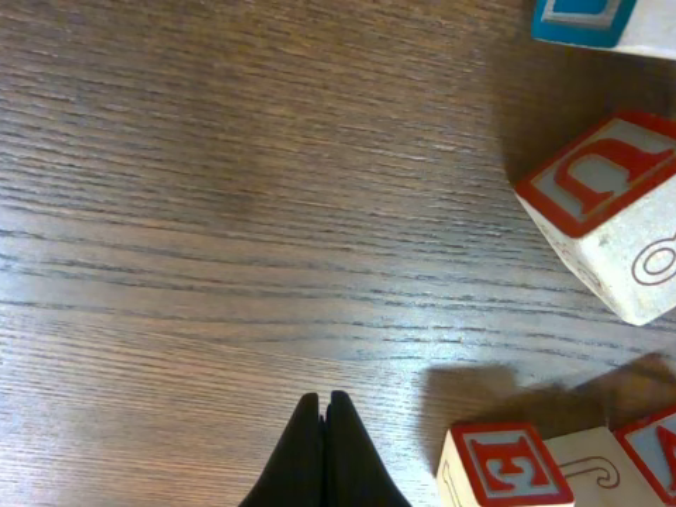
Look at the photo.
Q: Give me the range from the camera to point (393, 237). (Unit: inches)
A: 4.6 in
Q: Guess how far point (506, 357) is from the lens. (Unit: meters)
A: 0.142 m
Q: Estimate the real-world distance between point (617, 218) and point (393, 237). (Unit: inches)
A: 2.0 in
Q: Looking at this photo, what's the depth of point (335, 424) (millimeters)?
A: 78 mm
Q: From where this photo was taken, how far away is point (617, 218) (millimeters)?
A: 86 mm
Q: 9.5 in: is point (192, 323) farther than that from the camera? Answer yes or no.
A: no
